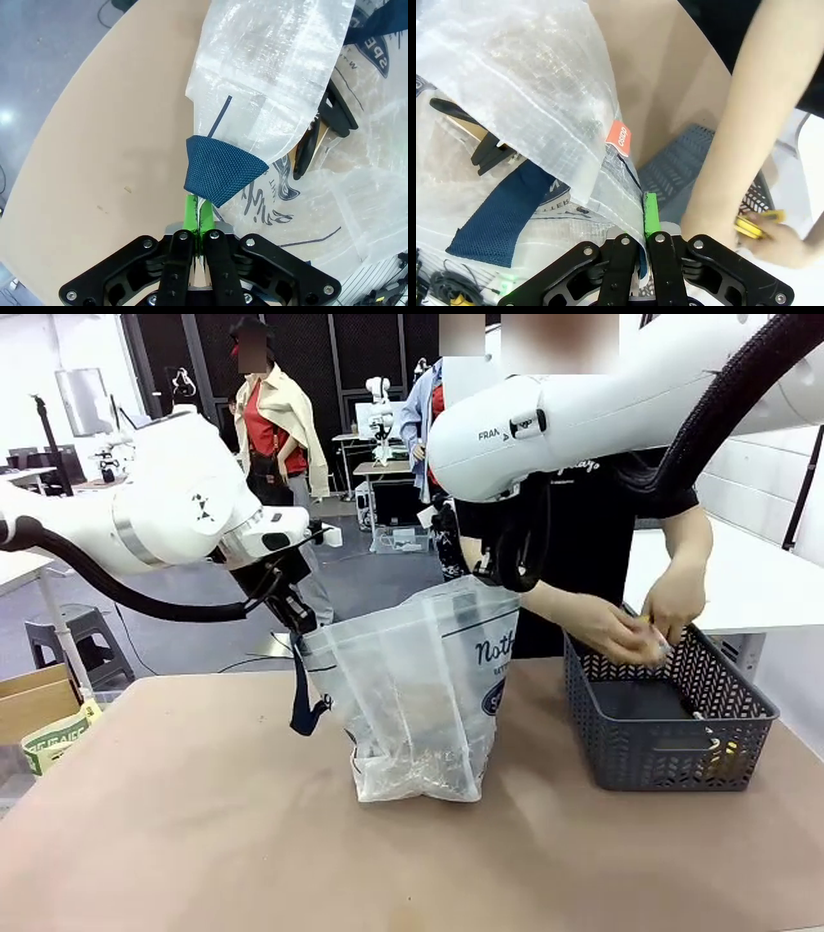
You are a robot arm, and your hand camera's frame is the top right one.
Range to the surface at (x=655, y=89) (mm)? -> 363
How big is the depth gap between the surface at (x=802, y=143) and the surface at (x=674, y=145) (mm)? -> 101
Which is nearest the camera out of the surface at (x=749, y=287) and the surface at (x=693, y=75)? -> surface at (x=749, y=287)
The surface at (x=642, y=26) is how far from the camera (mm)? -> 319
